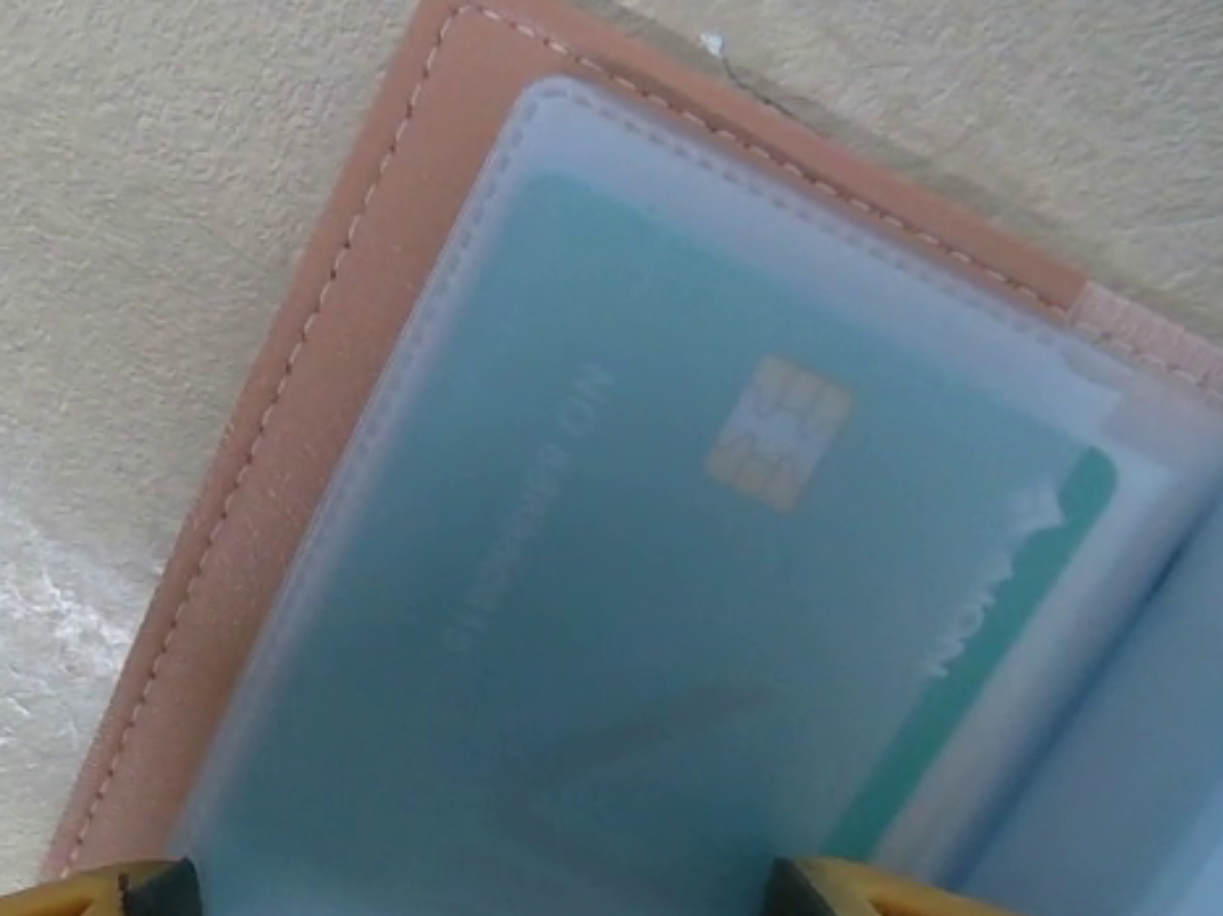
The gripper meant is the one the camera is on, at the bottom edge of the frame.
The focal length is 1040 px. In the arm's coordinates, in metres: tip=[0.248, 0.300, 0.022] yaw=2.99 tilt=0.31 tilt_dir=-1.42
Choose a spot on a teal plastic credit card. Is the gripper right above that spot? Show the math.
Teal plastic credit card: at (688, 620)
Spot straight below the gripper: (483, 897)
Gap right in the picture ~ 0.017 m
Gap up in the picture ~ 0.027 m
Picture right, in the arm's axes = (cos(yaw), sin(yaw)) = (cos(2.99), sin(2.99)) = (-0.989, 0.151)
Picture up, in the arm's axes = (-sin(yaw), cos(yaw)) = (-0.151, -0.989)
Move = gap right * picture right + gap up * picture up = 0.017 * (-0.989, 0.151) + 0.027 * (-0.151, -0.989) = (-0.021, -0.024) m
Goal = tip + move = (0.248, 0.300) + (-0.021, -0.024) = (0.227, 0.276) m
Length of the move = sqrt((-0.021)**2 + (-0.024)**2) = 0.032 m
Lined up (within 0.02 m)? 0.032 >= 0.02, so no
